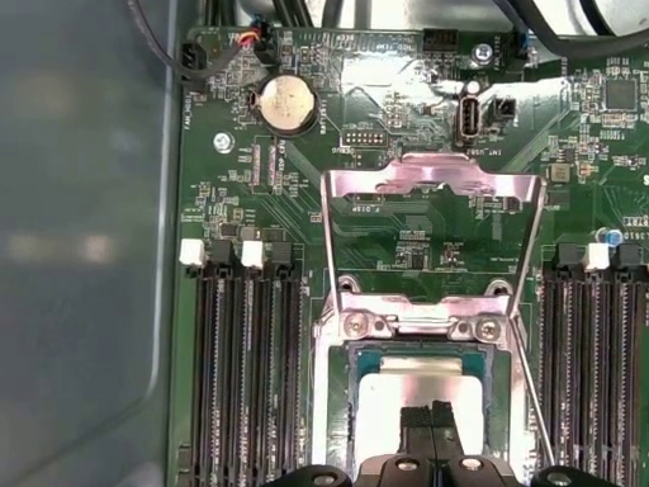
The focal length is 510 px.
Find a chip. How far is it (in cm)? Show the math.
Pixel: (620, 91)
Edges: (605, 94), (636, 94)
Apparent size = 636 - 605 = 31 px
Actual size ~ 1.2 cm
Depth = focal length * actual size / apparent size = 510 * 1.2 / 31 = 19.7 cm
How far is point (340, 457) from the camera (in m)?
0.178
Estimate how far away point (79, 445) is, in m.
0.134
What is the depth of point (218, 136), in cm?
18.4
